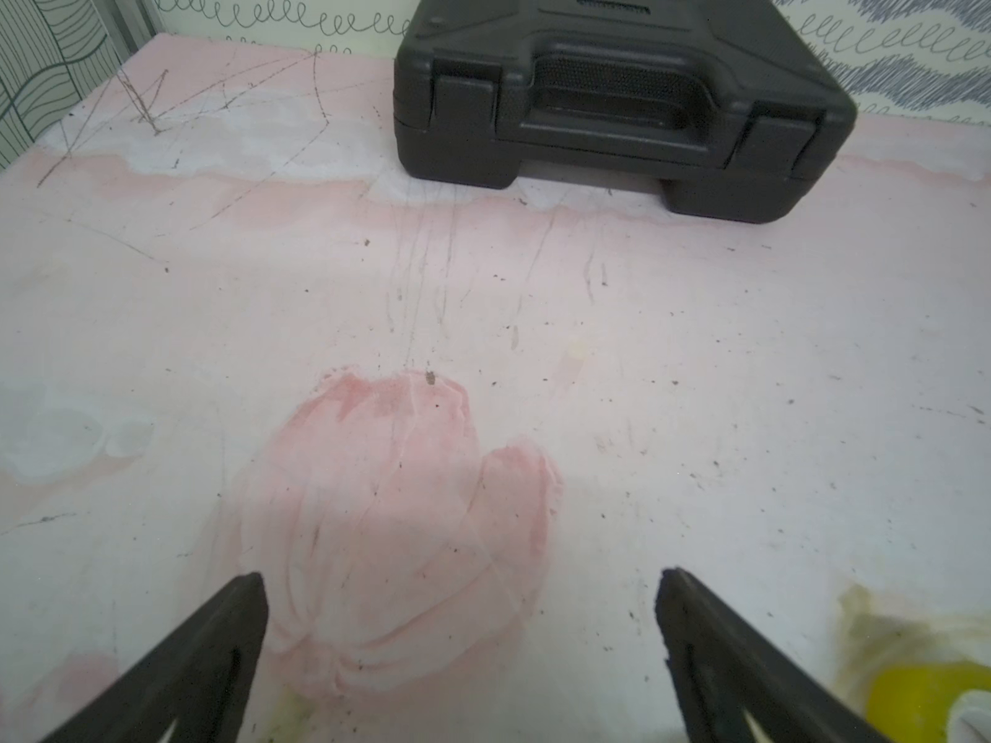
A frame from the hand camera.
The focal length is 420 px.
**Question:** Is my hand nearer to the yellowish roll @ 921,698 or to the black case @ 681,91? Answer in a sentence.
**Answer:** Given the yellowish roll @ 921,698 and the black case @ 681,91, the closer one to the gripper is the yellowish roll.

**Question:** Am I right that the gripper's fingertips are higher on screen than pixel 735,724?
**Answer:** Yes.

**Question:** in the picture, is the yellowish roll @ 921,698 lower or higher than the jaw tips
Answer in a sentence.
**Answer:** The yellowish roll @ 921,698 is lower in the picture.

